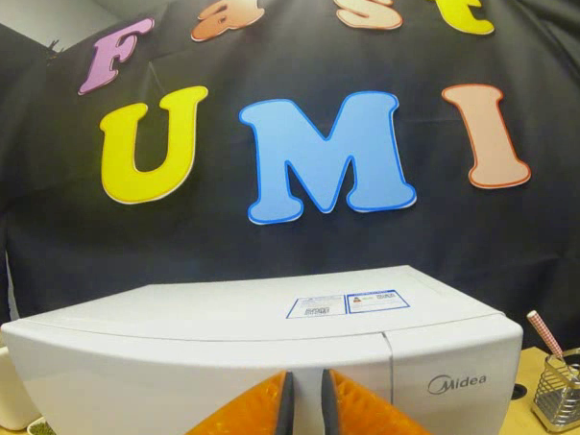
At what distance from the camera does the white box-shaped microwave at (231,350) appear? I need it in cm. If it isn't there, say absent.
Approx. 15.1 cm.
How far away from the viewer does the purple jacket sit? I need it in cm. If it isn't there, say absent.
absent
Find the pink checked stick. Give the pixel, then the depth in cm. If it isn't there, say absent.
(543,334), 25.9 cm
